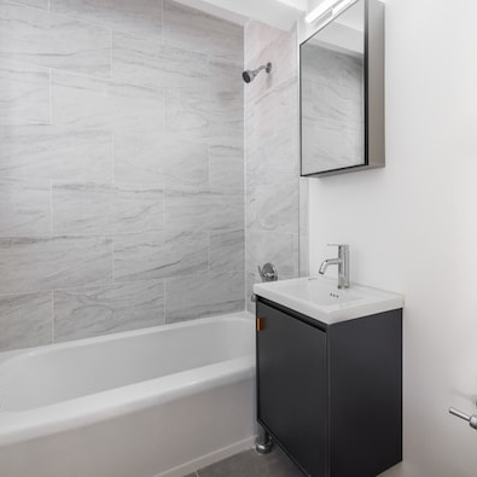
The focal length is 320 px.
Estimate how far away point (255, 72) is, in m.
2.04
